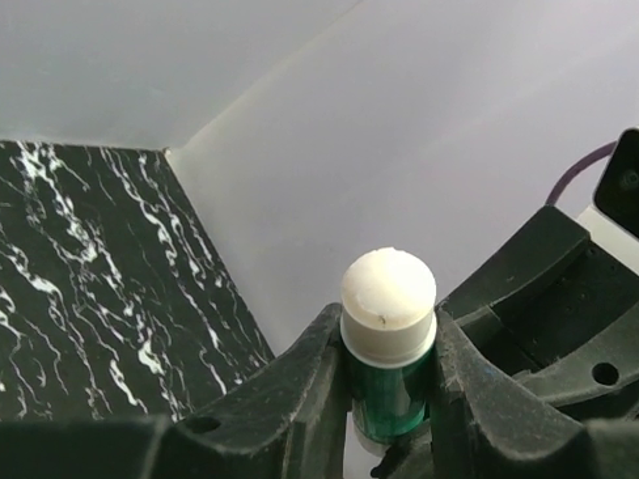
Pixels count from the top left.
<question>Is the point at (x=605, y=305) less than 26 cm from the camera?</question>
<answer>Yes</answer>
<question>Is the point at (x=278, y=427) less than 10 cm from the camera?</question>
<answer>Yes</answer>
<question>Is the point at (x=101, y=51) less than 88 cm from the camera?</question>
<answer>Yes</answer>
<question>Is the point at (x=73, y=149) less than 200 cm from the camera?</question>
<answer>Yes</answer>
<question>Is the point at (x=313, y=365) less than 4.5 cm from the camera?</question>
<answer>No</answer>
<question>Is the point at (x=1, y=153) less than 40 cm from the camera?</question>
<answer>No</answer>
